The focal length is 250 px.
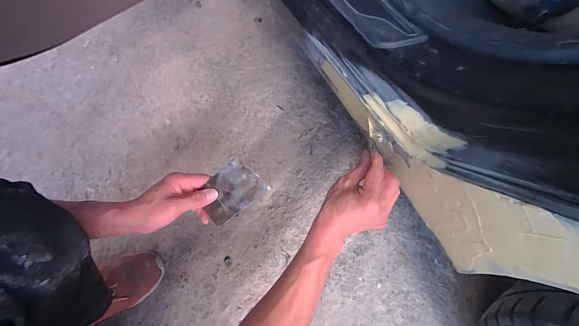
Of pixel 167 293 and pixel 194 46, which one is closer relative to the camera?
pixel 167 293

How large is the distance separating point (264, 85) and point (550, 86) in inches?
24.36

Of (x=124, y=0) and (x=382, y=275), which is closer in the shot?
(x=124, y=0)

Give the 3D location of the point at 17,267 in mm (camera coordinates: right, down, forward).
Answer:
(-212, 82, 198)

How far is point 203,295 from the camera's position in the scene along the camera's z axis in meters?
0.563

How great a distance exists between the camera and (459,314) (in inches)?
21.65

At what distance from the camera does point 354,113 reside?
45.6 cm

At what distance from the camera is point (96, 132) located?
709 millimetres

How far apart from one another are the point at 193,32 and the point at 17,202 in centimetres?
79.3

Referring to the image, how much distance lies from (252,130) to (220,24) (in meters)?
0.426

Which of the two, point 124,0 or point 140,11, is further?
point 140,11

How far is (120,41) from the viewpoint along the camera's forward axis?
821 millimetres

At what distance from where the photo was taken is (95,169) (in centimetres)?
67.2

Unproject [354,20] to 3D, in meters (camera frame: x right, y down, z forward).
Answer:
(0.104, -0.229, 0.407)

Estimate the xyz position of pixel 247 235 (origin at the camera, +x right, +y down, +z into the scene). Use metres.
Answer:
(-0.101, 0.175, 0.612)

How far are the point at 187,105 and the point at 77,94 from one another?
0.335 metres

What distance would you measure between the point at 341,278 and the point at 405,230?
193 mm

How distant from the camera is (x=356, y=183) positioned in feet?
1.248

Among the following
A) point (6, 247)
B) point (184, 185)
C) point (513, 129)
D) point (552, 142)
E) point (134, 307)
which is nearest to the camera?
point (6, 247)

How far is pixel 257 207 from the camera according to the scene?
2.091 ft

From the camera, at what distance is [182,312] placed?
21.73 inches

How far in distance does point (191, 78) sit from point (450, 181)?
732mm

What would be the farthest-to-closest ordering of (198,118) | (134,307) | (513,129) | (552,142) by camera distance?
(198,118) > (134,307) > (513,129) > (552,142)
